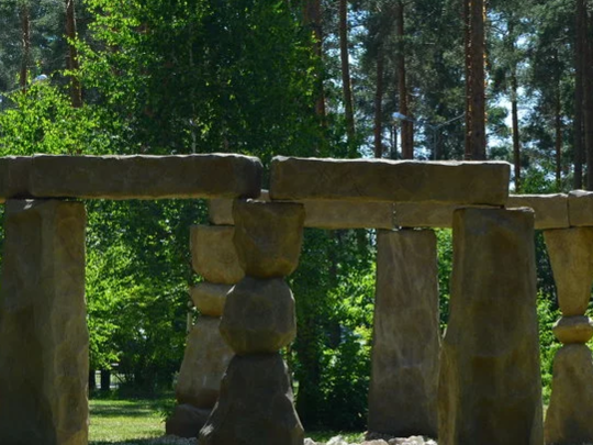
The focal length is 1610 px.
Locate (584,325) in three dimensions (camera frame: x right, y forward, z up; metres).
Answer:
(3.69, 20.39, -1.32)

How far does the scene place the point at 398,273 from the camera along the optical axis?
22545mm

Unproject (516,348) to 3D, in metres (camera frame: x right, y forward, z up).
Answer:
(2.19, 15.91, -1.26)

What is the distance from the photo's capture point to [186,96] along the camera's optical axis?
2449 centimetres

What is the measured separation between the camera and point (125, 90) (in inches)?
978

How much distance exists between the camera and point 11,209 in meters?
16.9

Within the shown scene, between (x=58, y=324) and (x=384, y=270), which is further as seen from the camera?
(x=384, y=270)

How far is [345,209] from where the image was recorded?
22.2 m

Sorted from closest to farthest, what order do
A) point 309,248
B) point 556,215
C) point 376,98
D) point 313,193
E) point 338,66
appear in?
point 313,193, point 556,215, point 309,248, point 338,66, point 376,98

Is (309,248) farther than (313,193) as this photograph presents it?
Yes

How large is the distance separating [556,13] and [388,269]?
21.3 metres

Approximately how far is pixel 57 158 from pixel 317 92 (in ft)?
35.1

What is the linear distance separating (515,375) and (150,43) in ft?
35.0

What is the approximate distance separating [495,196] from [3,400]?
5.50 m

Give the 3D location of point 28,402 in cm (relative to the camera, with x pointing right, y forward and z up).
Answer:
(-276, 1675, -186)

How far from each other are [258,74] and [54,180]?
818 centimetres

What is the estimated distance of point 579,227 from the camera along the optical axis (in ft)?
66.7

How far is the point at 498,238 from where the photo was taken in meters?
15.9

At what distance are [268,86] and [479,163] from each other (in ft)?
30.8

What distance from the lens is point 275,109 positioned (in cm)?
2453

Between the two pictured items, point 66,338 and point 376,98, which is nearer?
point 66,338

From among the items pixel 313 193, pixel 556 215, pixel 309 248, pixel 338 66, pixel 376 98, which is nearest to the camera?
pixel 313 193

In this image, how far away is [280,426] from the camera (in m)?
15.9
